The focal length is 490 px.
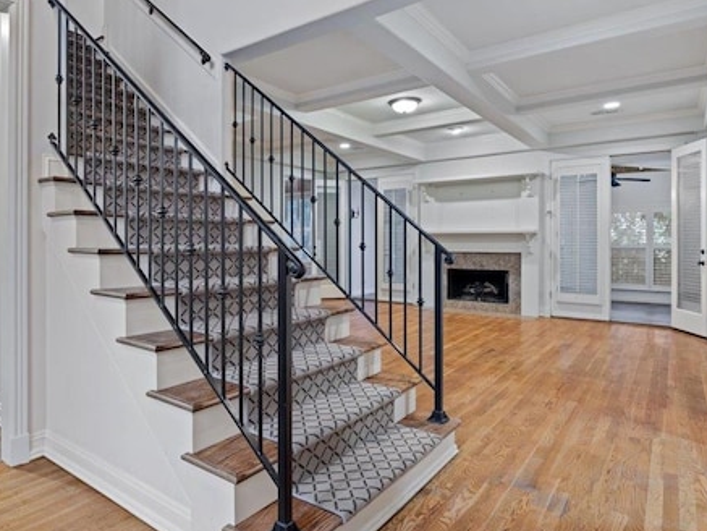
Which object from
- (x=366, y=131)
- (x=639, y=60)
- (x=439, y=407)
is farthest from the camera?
(x=366, y=131)

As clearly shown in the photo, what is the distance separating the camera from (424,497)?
232cm

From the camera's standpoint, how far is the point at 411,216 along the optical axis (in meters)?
8.82

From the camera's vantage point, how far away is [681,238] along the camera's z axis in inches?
261

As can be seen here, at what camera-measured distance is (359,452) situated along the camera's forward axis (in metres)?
2.32

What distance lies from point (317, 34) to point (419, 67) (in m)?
1.29

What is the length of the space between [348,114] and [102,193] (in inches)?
174

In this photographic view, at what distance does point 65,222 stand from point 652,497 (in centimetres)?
310

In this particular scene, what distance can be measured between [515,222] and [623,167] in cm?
317

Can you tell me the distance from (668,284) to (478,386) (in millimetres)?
7815

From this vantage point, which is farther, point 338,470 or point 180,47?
point 180,47

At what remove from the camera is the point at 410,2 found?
7.96 feet

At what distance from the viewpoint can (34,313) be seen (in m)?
2.42

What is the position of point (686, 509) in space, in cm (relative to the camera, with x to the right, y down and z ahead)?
(143, 105, 239)

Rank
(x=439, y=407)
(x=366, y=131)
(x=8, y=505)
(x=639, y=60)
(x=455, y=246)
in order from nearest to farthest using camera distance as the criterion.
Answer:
(x=8, y=505), (x=439, y=407), (x=639, y=60), (x=366, y=131), (x=455, y=246)

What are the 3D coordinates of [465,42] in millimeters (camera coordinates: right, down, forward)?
(887, -1815, 4014)

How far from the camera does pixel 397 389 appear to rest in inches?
107

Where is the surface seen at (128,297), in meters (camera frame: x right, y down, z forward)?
(-0.99, 0.14, 2.03)

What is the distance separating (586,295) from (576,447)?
194 inches

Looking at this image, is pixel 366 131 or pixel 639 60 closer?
pixel 639 60

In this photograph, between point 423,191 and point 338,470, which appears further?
point 423,191

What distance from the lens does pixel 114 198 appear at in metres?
2.30

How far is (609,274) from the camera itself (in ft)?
23.8
